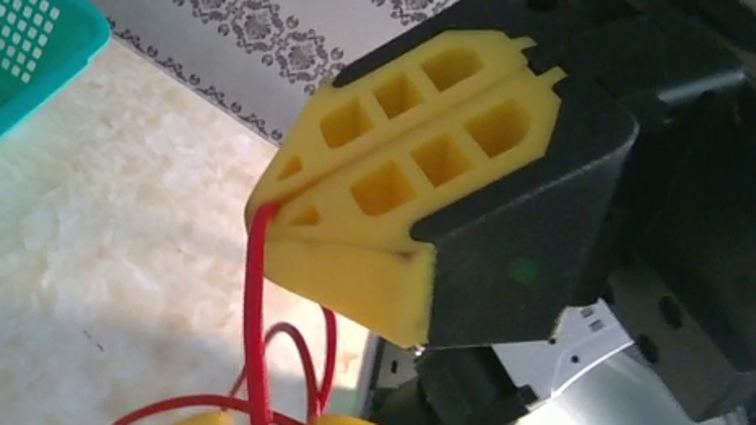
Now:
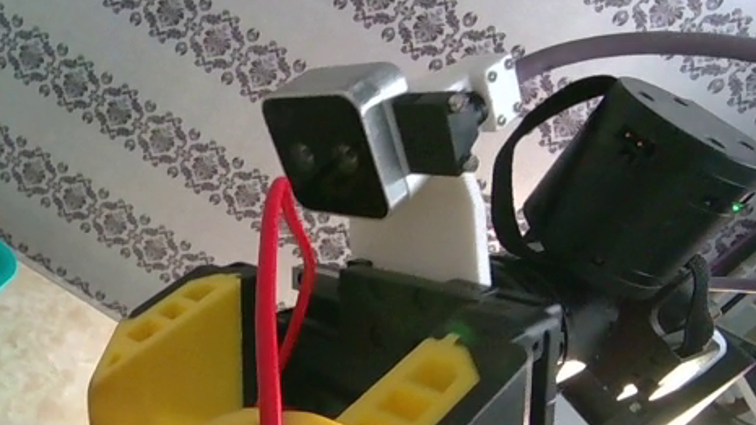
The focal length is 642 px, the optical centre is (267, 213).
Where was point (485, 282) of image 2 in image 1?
moved
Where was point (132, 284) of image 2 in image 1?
[230, 67]
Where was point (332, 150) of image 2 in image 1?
moved
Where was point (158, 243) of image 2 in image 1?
[261, 19]
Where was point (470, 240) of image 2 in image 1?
moved
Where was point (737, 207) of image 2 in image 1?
moved
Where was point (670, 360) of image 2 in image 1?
moved
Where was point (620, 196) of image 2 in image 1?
moved
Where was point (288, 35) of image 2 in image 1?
out of view
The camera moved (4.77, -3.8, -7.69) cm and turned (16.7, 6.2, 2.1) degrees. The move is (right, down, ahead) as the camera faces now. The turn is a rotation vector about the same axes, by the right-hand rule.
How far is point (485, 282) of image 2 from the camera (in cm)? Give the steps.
In image 1: it moved, so can't triangulate
Depth ≈ 20.0 cm
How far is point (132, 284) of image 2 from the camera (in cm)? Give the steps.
In image 1: (230, 67)
Lens distortion: small
With the camera's turn undone = (230, 67) rotated by (-16.7, -6.2, -2.1) degrees = (159, 259)
Parallax in x = 159 − 132 = 27 px
Pixels from centre = 159 − 267 = -108 px
Depth = (focal length × move right − pixels from centre × move ahead) / parallax = (642 × 4.77 − (-108) × (-7.69)) / 27 = (3062.34 − 830.52) / 27 = 2231.82 / 27 = 82.7 cm
